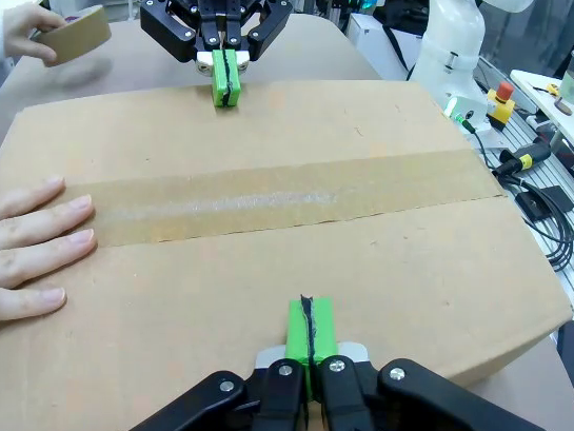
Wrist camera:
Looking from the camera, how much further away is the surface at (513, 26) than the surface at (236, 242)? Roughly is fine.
2.51 meters.
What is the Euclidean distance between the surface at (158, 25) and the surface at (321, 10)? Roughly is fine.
2.10 meters.
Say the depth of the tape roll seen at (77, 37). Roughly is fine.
0.39 meters.
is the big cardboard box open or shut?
The top of the box is shut.
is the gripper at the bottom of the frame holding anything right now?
No, its green fingertips are closed together with no object visible between them.
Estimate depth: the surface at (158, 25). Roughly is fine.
0.25 meters.
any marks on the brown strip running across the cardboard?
Yes, there's a whitish, shiny streak along part of the strip.
